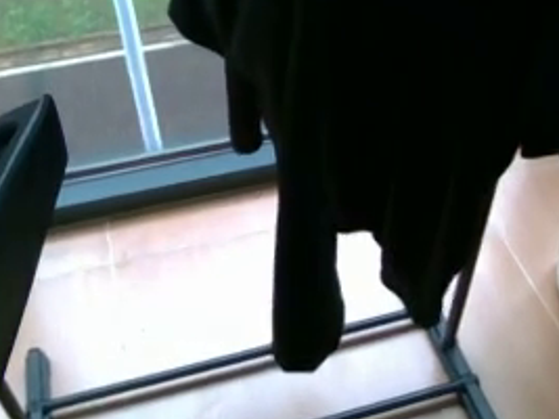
1. the depth at the surface at 216,288?
approx. 1.42 metres
2. camera to the surface at 99,49 distance pls
approx. 1.36 metres
3. Need depth of the surface at 36,70 from the camera.
approx. 1.36 metres
4. How far is the surface at 254,382 from me, looking through this camera?
approx. 1.28 metres
5. For this image, determine the depth of the surface at 534,378.
approx. 1.28 metres
6. Find the distance between the surface at 530,336 and the camera.
approx. 1.33 metres
